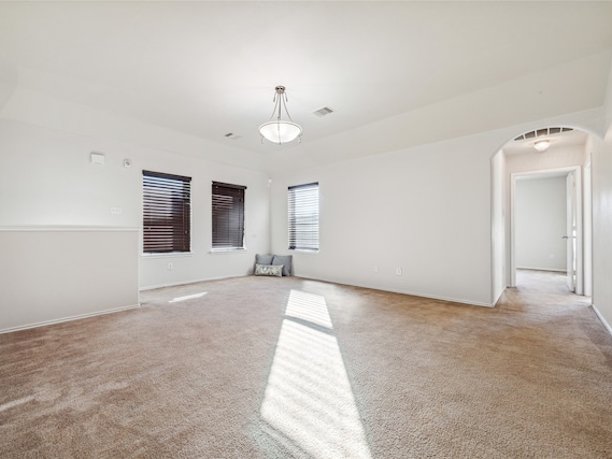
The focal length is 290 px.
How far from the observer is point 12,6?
2308 mm

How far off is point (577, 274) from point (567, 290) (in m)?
0.42

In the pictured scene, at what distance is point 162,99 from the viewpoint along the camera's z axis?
3.95 meters

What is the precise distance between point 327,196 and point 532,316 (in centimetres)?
397

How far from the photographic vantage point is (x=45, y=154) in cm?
415

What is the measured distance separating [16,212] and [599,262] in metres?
7.75

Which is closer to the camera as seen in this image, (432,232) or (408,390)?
(408,390)

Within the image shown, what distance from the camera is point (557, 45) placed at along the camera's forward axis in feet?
9.90

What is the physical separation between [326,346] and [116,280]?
3.01 m

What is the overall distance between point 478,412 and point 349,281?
4.29 m

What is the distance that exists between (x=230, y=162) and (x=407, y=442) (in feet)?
19.9

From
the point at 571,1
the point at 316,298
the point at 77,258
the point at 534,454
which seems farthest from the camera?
the point at 316,298

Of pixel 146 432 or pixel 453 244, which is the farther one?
pixel 453 244

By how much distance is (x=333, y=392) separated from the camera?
6.63 feet

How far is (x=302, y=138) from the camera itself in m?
5.61

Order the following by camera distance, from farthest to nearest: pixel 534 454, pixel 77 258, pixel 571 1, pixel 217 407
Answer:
pixel 77 258 > pixel 571 1 > pixel 217 407 > pixel 534 454

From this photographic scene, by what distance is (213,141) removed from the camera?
5.74 metres

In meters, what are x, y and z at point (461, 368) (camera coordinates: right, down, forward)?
(1.24, 1.11, 2.44)

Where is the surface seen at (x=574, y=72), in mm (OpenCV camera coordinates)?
(2899, -1701, 3358)

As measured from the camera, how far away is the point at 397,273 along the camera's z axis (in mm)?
5419

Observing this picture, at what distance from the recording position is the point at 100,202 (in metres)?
4.69

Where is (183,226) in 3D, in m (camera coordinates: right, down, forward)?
(-2.52, -0.07, 5.91)
